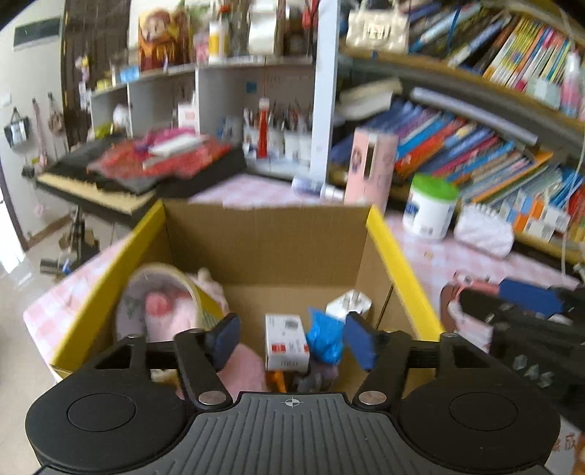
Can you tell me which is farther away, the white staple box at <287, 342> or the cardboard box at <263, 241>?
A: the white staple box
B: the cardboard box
B: the cardboard box

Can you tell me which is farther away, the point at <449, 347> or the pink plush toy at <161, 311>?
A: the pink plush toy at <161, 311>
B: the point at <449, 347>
A: the pink plush toy at <161, 311>

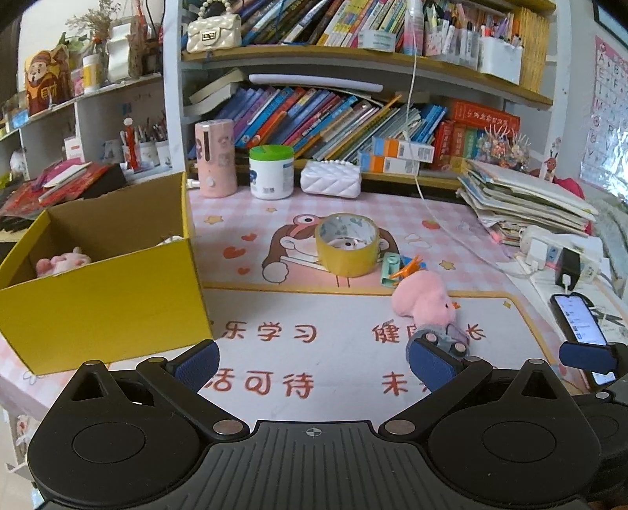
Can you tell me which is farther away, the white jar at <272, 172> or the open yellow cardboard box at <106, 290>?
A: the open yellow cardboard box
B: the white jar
B: the white jar

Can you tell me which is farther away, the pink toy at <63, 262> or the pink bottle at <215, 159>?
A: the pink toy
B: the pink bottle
B: the pink bottle

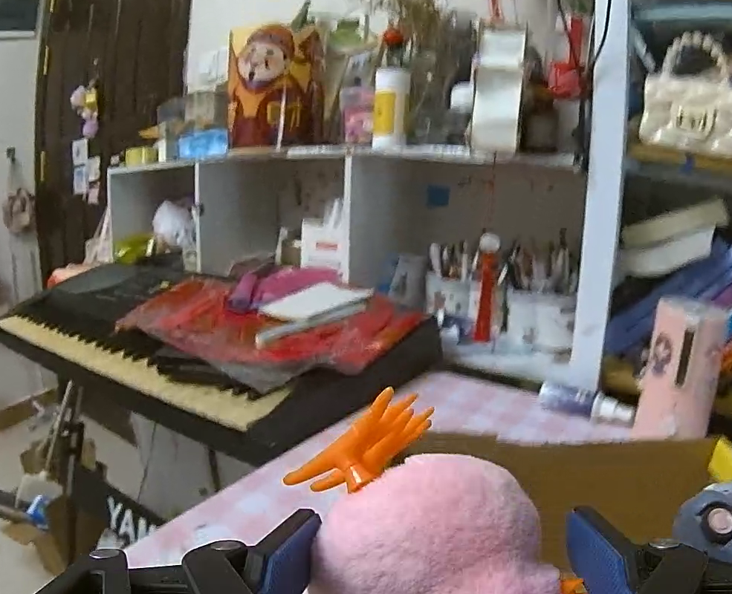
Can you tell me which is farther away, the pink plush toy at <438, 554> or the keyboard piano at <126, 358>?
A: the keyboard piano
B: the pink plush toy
A: the keyboard piano

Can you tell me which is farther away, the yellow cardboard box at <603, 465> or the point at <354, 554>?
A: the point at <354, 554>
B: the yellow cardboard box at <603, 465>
B: the yellow cardboard box at <603, 465>

